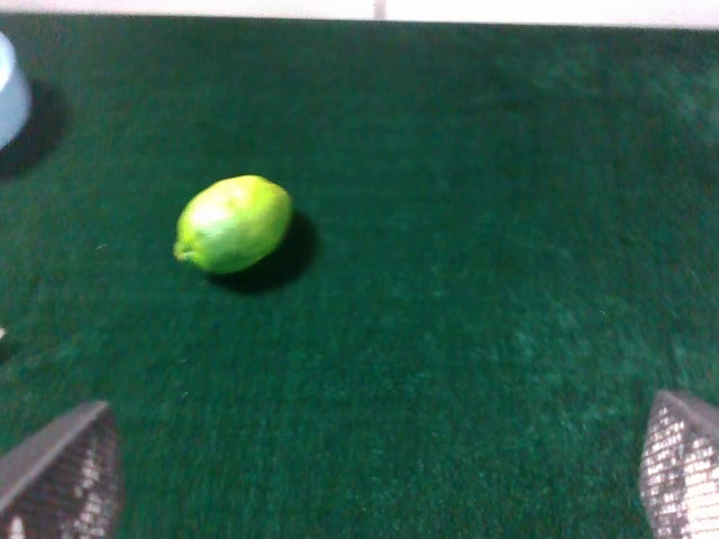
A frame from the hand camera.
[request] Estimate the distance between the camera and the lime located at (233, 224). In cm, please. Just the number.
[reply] 47.4
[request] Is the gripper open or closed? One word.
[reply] Open
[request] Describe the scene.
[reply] A yellowish-green lime rests on a dark green, carpet-like surface. Two textured gray gripper fingers show at the lower corners, and part of a light blue object is visible at the upper left edge. A pale strip runs along the top of the view.
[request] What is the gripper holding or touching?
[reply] No object.
